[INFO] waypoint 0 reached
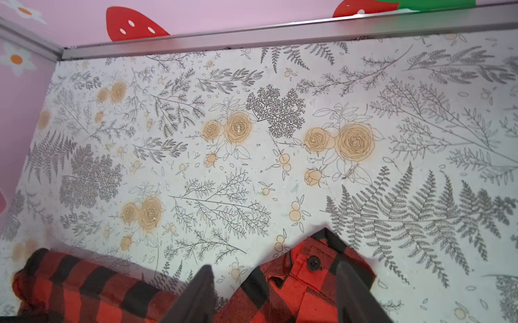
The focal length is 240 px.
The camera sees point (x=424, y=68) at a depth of 224 mm.
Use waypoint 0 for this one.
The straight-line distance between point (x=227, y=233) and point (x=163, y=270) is 107 mm.
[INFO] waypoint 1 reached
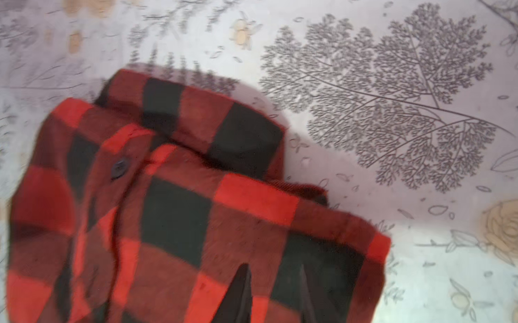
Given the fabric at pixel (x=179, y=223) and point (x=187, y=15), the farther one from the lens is point (x=187, y=15).
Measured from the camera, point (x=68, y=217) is 196 mm away.
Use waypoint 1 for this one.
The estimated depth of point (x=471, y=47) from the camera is 105 mm.
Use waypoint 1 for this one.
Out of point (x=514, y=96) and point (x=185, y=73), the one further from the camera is point (x=185, y=73).
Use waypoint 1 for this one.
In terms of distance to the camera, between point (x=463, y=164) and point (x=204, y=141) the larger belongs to point (x=204, y=141).
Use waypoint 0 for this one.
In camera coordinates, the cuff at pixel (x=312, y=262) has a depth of 233 mm.
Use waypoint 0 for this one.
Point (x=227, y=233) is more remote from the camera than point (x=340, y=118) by 40 mm.
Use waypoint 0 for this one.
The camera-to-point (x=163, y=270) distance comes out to 328 mm.
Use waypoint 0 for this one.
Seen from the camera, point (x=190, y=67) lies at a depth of 364 mm.
